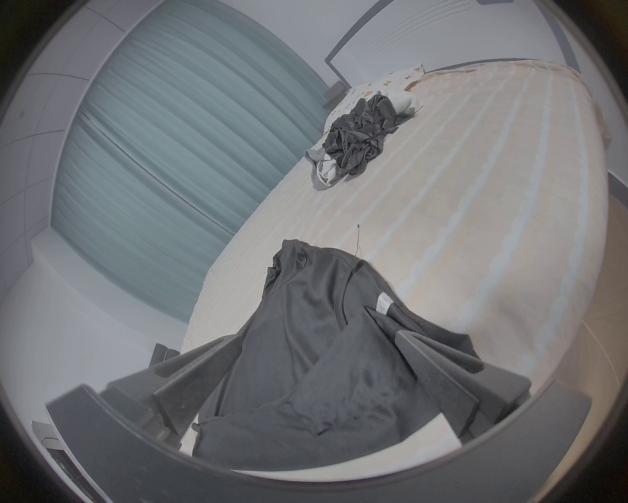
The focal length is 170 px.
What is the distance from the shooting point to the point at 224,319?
1.723ft

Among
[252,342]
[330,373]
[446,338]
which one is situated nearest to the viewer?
[446,338]

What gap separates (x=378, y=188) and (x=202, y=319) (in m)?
0.976

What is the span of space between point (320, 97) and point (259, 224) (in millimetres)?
1456

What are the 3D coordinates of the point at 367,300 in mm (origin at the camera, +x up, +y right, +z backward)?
(-62, 69, -207)

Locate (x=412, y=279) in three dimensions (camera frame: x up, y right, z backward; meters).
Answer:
(-0.034, 0.119, -0.186)

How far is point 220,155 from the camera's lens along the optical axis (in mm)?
1291

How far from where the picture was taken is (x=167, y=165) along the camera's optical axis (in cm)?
115.1

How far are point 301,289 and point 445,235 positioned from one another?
0.813ft

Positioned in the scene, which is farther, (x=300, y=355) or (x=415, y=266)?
(x=300, y=355)

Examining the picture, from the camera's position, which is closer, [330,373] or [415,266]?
[330,373]

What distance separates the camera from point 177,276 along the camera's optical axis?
5.567 feet

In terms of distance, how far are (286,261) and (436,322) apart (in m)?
0.323

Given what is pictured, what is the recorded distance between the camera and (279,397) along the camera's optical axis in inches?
7.87

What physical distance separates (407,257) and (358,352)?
0.132m

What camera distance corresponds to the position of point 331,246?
0.333 metres

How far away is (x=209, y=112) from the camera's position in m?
1.060

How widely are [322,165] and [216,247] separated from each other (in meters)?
1.673

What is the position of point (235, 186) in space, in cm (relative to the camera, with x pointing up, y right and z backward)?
(62.2, -75.7, -147.9)

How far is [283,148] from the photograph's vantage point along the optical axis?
144.8 cm

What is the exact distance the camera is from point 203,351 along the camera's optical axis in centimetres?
6.5

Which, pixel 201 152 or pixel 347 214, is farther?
pixel 201 152

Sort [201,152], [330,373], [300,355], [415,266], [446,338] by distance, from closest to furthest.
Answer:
[446,338] → [330,373] → [415,266] → [300,355] → [201,152]
